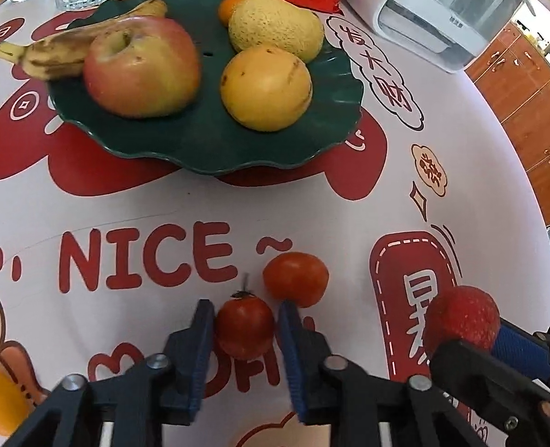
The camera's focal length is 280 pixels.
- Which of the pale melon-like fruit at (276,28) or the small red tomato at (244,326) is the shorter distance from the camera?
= small red tomato
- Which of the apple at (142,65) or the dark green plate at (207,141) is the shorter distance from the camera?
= apple
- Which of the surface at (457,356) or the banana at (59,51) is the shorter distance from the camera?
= surface at (457,356)
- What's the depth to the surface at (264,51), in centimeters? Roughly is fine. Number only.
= 14
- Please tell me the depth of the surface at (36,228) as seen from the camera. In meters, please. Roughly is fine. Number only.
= 0.11
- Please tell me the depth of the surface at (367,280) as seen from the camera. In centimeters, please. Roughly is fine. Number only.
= 17
